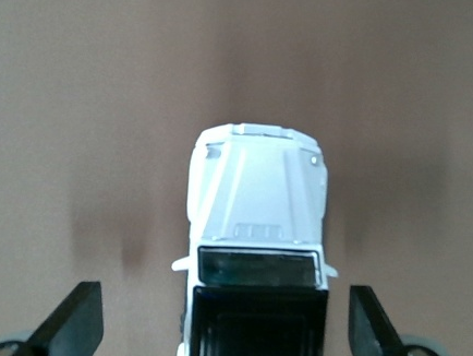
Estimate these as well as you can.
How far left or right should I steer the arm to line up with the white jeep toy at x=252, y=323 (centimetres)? right: 0.9
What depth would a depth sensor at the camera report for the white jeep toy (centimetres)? 13.1
